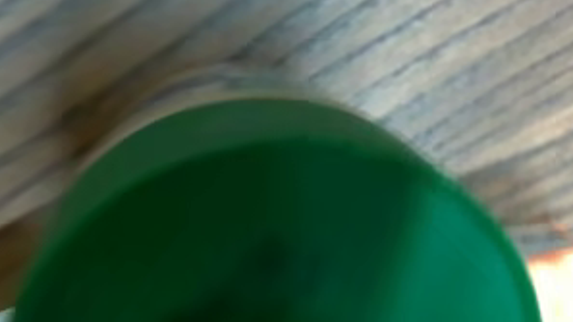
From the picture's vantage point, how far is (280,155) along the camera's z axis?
0.064m

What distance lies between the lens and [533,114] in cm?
15.8

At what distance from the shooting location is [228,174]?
0.064m

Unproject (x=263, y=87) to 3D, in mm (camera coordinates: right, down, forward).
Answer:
(-5, -17, 146)

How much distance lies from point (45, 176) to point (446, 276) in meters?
0.105

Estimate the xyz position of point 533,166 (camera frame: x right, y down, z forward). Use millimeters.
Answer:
(65, 2, 162)

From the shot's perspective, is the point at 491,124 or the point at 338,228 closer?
the point at 338,228

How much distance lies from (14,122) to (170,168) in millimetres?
91

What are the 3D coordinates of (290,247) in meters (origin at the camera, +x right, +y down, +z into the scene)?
(0.000, 0.009, 0.066)

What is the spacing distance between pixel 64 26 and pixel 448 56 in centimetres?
8.8

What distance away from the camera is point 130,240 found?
0.064m

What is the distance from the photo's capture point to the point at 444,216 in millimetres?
67

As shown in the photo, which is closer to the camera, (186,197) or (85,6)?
(186,197)

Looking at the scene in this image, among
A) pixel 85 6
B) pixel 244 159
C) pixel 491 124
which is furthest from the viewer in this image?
pixel 491 124

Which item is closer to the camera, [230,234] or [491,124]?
[230,234]

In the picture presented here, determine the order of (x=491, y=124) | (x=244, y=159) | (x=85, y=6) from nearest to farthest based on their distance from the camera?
(x=244, y=159) < (x=85, y=6) < (x=491, y=124)

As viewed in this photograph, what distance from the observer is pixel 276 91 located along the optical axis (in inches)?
5.79

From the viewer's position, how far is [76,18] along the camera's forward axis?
13.8 cm

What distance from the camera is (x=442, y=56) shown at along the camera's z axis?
15.1cm

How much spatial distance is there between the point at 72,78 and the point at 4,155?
0.023m

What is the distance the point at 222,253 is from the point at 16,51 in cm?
9.4

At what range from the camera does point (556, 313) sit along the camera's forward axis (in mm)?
140

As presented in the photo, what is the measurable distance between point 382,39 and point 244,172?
3.67 inches
